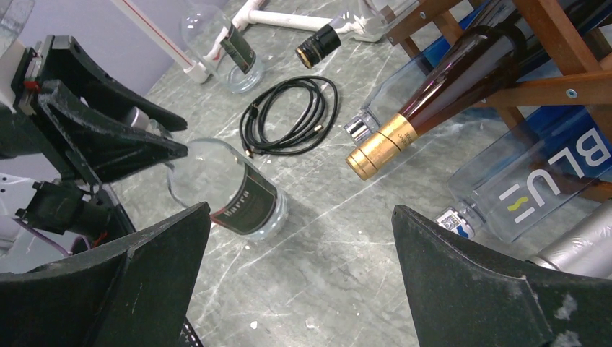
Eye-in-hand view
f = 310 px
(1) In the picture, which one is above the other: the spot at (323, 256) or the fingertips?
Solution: The fingertips
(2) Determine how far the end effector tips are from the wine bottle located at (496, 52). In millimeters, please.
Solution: 217 mm
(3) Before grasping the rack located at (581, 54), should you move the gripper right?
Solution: Yes
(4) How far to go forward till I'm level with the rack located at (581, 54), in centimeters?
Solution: 10.7 cm
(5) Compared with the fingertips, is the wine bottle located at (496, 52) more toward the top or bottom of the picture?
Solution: Top
